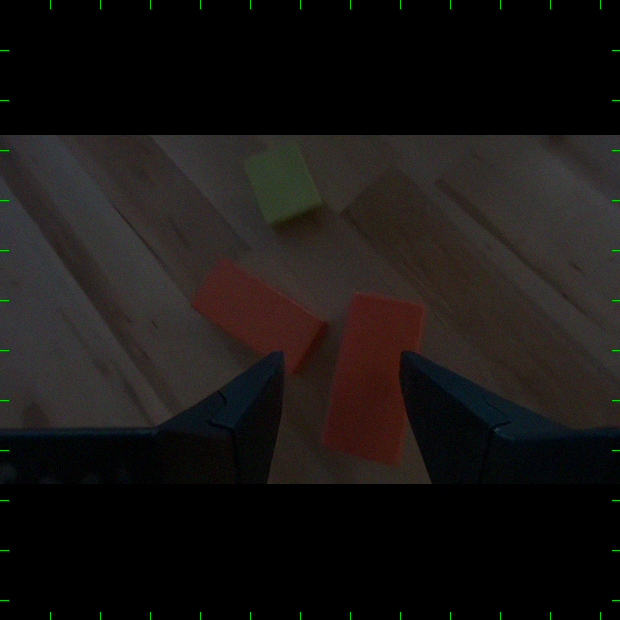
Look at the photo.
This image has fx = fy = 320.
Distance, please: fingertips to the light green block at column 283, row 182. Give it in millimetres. 93mm
